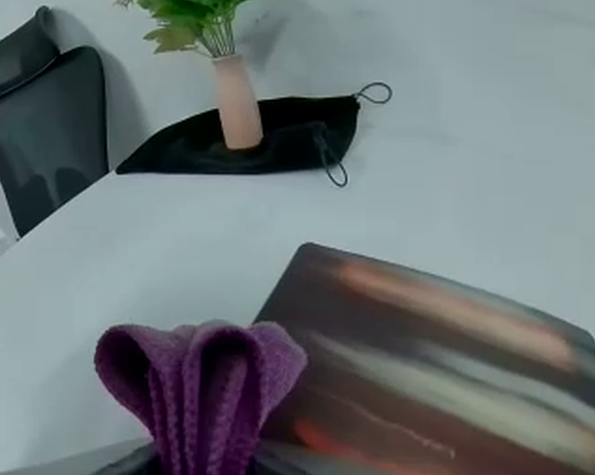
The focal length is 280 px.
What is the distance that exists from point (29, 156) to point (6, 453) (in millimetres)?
853

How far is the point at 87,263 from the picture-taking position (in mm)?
233

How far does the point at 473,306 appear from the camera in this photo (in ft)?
0.614

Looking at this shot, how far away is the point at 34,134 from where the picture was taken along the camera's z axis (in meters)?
0.562

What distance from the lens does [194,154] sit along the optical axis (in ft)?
1.323

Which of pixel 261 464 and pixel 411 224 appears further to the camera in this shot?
pixel 411 224

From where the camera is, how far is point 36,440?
0.097m

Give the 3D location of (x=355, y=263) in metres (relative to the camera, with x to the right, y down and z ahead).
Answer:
(0.044, 0.019, 0.220)

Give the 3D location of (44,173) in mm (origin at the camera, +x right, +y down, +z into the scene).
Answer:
(-688, -221, 603)

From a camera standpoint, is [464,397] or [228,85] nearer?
[464,397]

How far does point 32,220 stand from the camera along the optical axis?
65.2 cm

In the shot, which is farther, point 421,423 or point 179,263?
point 179,263

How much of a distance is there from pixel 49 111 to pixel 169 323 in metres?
0.757

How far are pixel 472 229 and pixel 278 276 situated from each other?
187 mm

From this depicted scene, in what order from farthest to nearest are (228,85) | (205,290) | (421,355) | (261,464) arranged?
(228,85)
(205,290)
(421,355)
(261,464)

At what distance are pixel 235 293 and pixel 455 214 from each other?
223 millimetres

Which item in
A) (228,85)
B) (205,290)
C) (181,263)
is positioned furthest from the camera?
(228,85)

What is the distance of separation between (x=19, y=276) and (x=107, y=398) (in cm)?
22.6

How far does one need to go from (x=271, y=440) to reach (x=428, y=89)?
475mm

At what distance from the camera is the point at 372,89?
1.443 ft

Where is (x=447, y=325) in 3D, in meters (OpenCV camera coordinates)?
(0.098, 0.052, 0.175)

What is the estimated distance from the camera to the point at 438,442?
4.69 inches

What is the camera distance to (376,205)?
0.955 feet
